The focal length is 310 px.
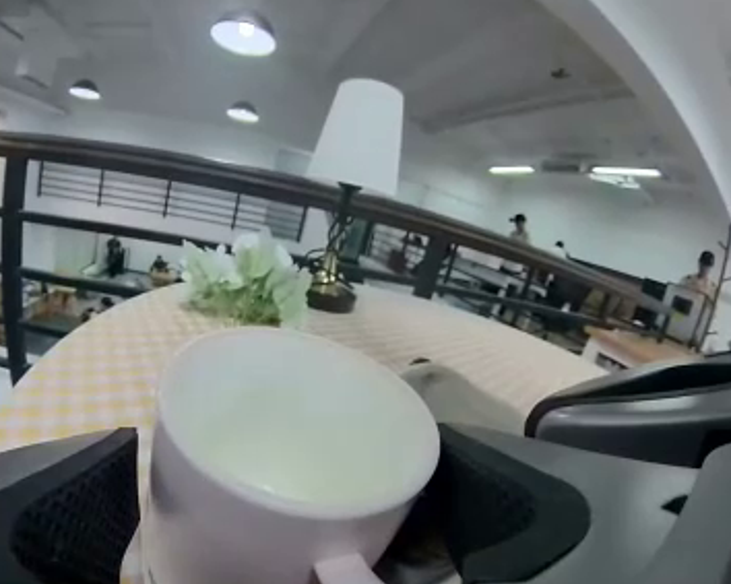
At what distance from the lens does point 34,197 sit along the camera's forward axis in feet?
9.970

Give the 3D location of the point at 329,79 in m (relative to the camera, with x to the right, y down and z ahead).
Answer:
(-0.403, -3.269, 4.241)

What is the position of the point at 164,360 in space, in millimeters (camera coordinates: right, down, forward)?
(-169, 62, 228)

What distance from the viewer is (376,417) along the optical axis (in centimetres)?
8.0

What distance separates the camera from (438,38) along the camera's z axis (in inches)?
122.02

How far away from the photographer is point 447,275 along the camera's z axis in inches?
191.61

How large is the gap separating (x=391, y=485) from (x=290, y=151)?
5613mm

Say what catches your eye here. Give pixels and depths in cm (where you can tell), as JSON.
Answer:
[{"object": "white-shaded lamp", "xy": [352, 145], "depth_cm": 45.1}, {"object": "black railing", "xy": [21, 164], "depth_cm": 46.6}, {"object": "cup", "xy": [281, 455]}]

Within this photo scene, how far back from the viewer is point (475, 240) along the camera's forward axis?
107.9cm

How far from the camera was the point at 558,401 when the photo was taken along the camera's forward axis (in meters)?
0.107

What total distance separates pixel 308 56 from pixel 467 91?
234.3cm

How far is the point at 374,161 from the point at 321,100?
4.981m

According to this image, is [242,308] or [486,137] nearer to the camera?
[242,308]

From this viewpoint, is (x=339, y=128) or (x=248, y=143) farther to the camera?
(x=248, y=143)

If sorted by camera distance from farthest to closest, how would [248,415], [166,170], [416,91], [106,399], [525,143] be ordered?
1. [525,143]
2. [416,91]
3. [166,170]
4. [106,399]
5. [248,415]

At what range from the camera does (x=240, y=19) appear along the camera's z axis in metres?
1.592

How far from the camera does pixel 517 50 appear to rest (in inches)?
117.65

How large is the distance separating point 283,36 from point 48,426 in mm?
4657
